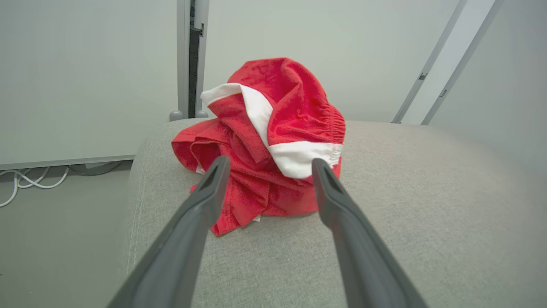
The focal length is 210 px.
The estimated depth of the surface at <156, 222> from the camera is 9 inches.
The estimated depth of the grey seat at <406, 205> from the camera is 12 inches.
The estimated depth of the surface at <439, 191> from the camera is 14 inches.
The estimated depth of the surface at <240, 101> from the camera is 8 inches.
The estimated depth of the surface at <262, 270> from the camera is 8 inches.
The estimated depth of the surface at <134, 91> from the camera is 23 inches.
